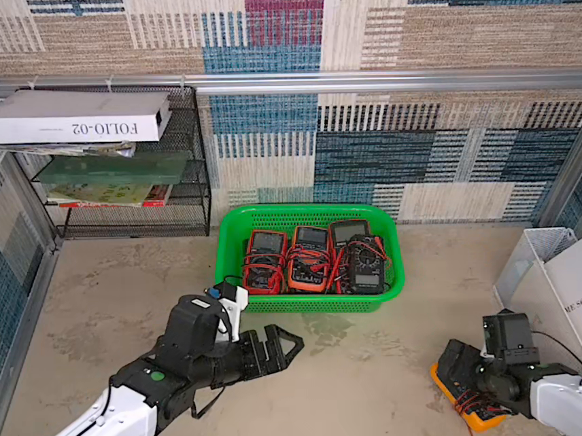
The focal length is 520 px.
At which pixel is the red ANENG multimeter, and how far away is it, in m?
(345, 231), 1.085 m
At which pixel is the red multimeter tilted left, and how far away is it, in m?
(266, 252), 1.083 m
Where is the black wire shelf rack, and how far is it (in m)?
(192, 206), 1.034 m
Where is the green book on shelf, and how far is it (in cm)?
(88, 178), 95.5 cm
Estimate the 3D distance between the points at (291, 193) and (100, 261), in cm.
46.6
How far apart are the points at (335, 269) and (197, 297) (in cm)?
43.9
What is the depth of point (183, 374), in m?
0.635
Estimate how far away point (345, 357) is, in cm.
101.8
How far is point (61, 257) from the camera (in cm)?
119.3
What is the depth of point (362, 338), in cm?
104.0
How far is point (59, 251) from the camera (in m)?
1.229
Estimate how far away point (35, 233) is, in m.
1.213
